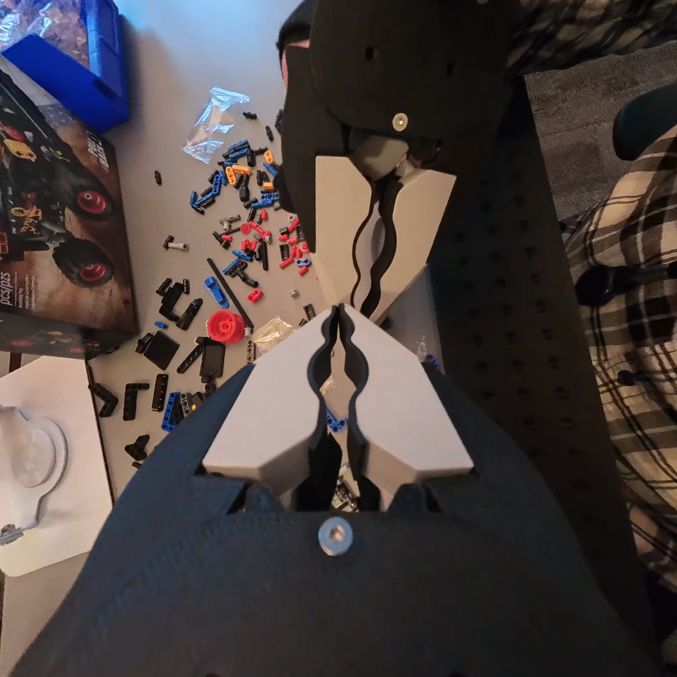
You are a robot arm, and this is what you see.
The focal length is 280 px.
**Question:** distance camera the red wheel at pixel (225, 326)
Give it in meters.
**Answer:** ~0.283 meters

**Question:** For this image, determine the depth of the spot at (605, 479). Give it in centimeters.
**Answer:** ~19.1 centimeters

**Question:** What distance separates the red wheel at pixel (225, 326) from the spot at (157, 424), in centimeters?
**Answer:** ~12.9 centimeters

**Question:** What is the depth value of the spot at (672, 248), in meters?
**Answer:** ~0.170 meters

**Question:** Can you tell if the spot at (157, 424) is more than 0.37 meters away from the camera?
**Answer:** no

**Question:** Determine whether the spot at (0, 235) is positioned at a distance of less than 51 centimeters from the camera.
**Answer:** yes

